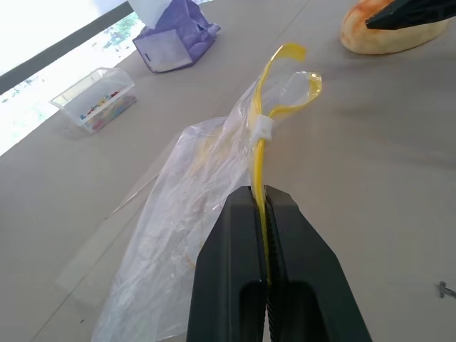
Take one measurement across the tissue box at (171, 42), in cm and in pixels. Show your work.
Real span ≈ 12.8 cm
Endpoints: (148, 67), (202, 12)
Span in the image = sqrt((202 - 148)^2 + (67 - 12)^2) = 77 px
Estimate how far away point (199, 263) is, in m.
0.065
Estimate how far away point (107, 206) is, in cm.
26.2
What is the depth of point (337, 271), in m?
0.061
